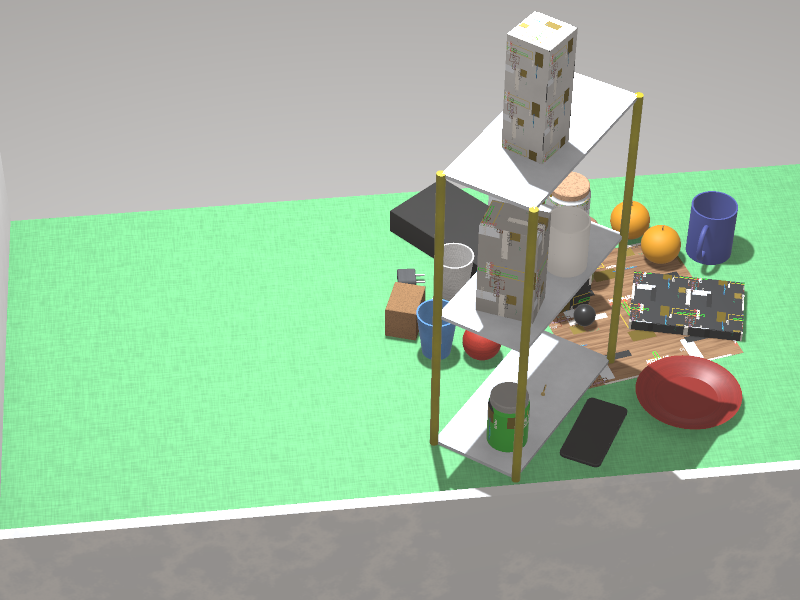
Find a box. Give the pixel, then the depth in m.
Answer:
(403, 310), 3.451 m

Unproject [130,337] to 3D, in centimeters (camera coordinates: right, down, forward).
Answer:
(-47.9, 6.7, 348.7)

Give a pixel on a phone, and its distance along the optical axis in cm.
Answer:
[593, 432], 330.6 cm

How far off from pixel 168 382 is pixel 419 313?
45.2 cm

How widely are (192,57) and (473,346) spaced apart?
7.614 feet

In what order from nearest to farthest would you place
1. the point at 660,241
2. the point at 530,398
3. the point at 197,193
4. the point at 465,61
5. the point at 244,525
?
the point at 244,525
the point at 530,398
the point at 660,241
the point at 197,193
the point at 465,61

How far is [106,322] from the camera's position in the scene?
3516 mm

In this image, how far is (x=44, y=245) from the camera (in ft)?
12.06

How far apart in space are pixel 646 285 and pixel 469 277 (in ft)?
1.06

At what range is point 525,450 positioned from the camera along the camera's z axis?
3275mm

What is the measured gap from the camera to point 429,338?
3408 millimetres

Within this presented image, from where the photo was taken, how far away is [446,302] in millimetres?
3431

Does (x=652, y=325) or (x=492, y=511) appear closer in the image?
(x=492, y=511)

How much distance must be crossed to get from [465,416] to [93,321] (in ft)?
2.31

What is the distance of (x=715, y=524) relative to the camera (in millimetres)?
3164

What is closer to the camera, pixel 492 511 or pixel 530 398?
pixel 492 511

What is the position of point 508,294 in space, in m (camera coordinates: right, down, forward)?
(0.170, -0.009, 3.067)

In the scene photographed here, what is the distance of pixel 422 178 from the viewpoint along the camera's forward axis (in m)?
5.08

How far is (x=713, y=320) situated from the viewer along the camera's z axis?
11.488 ft
